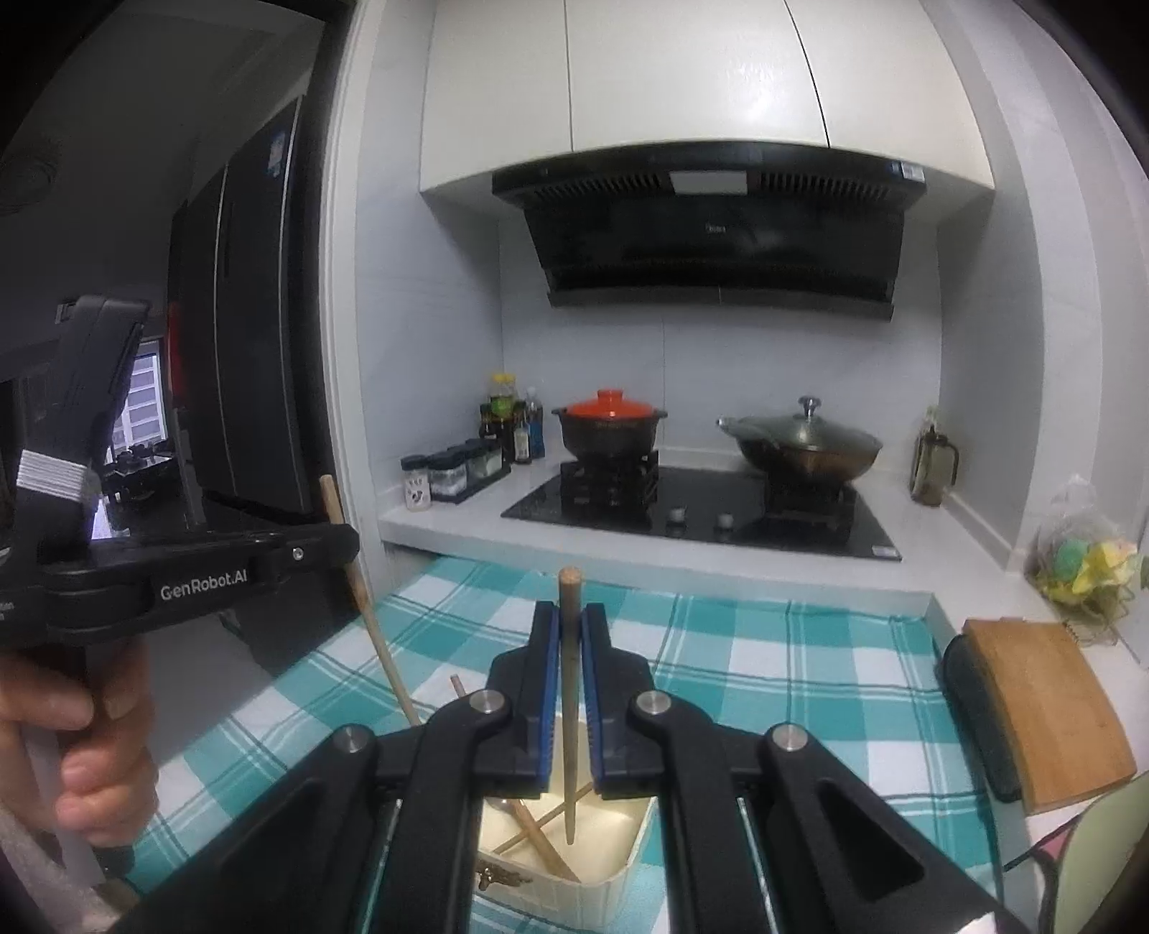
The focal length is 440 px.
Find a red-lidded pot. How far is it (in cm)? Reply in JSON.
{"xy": [608, 426], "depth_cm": 86.3}
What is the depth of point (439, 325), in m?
0.97
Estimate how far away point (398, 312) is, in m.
0.83
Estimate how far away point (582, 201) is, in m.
0.82
